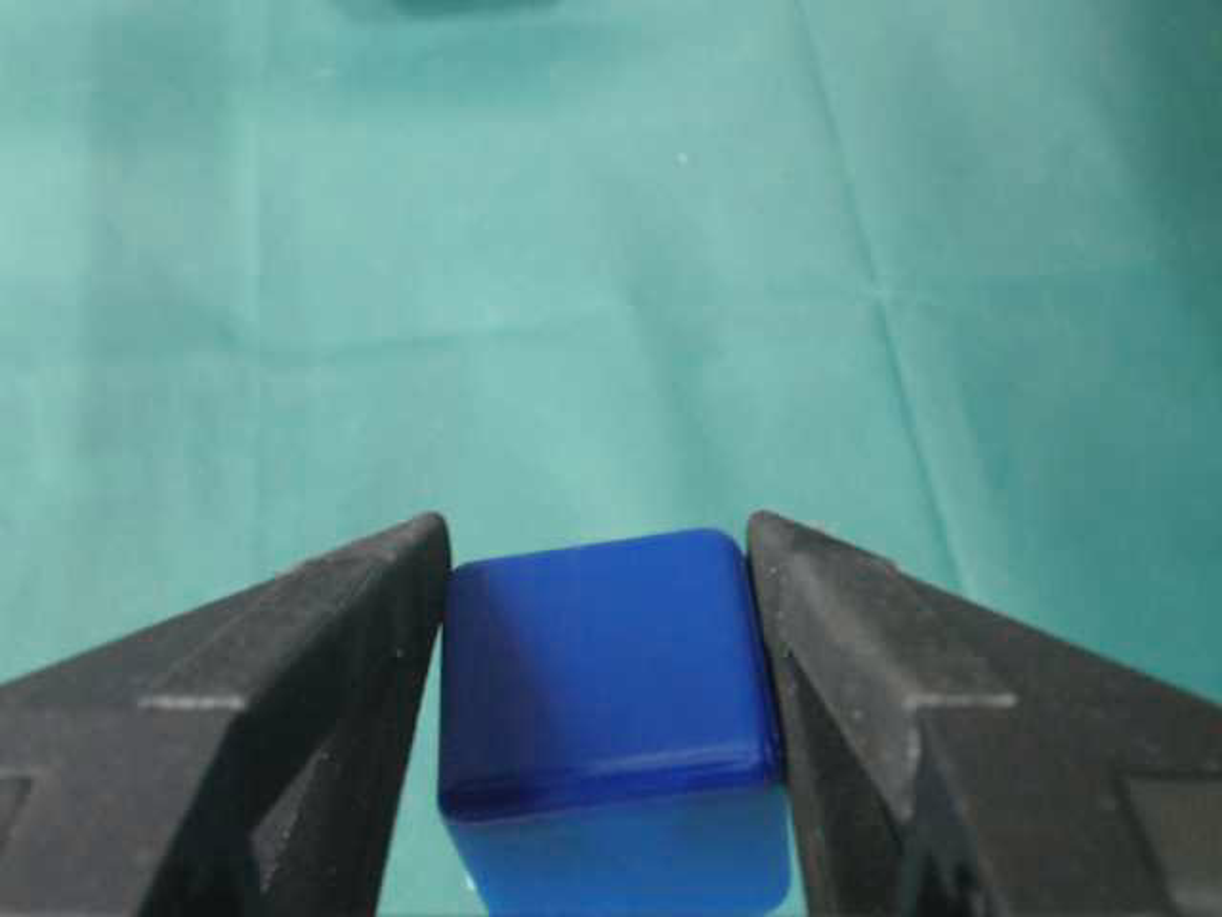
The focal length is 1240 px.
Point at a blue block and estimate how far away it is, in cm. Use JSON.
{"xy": [613, 698], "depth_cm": 12.9}
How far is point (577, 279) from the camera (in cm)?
45.8
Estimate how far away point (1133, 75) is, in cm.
49.7
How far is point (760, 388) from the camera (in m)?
0.444
